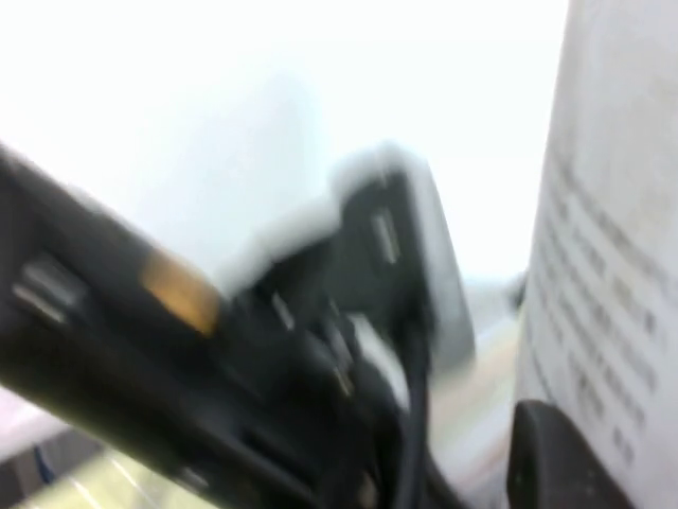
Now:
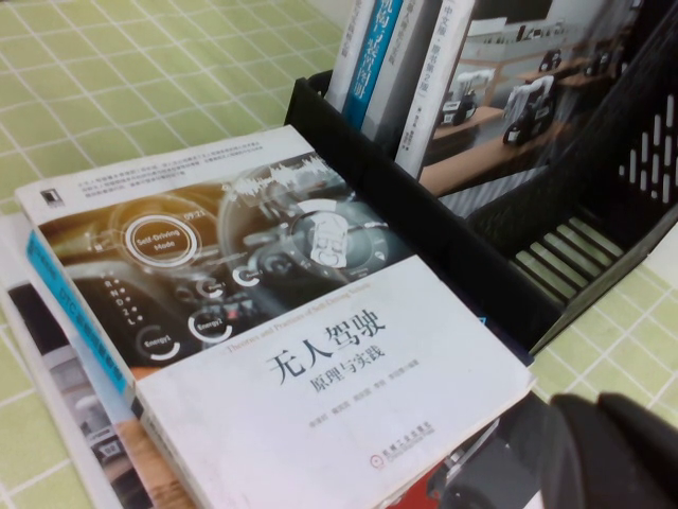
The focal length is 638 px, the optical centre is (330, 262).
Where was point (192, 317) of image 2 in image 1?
out of view
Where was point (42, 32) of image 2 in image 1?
out of view
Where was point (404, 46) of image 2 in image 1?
out of view
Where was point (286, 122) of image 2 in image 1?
out of view
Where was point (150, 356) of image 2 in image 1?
out of view
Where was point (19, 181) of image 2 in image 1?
out of view
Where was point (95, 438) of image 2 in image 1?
out of view
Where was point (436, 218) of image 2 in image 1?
out of view
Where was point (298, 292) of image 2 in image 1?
out of view
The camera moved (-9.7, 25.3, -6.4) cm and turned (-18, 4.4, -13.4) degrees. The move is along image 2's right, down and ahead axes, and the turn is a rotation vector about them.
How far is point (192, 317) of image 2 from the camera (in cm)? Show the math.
Same point in image 1: out of view, so can't triangulate
Depth by eye: about 32.0 cm
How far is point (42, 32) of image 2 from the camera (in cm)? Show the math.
Same point in image 1: out of view, so can't triangulate
Depth by eye: about 55.9 cm
